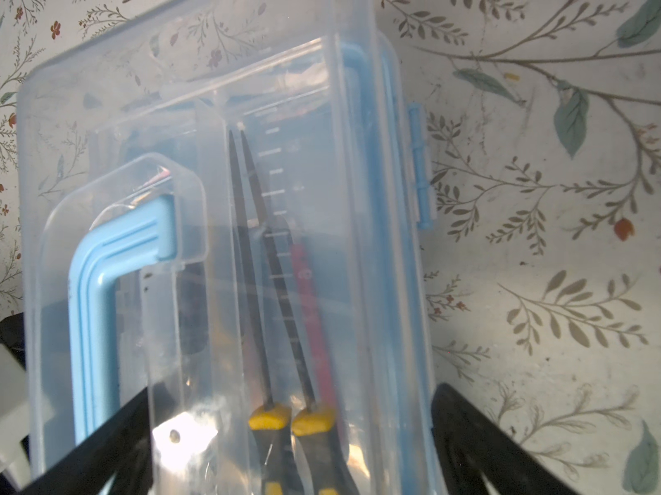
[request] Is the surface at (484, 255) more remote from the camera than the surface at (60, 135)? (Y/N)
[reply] N
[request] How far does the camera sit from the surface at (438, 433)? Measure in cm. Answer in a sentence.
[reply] The depth of the surface at (438, 433) is 9.7 cm.
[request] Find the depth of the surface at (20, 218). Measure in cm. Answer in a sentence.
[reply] The surface at (20, 218) is at a depth of 27.3 cm.
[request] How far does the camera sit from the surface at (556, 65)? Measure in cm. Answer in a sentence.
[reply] The surface at (556, 65) sits 16.8 cm from the camera.
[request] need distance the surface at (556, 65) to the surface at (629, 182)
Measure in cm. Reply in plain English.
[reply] Straight-line distance, the surface at (556, 65) to the surface at (629, 182): 7.1 cm.
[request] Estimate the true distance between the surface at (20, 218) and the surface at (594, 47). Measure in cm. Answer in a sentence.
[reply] In the real scene, the surface at (20, 218) and the surface at (594, 47) are separated by 50.5 cm, point to point.
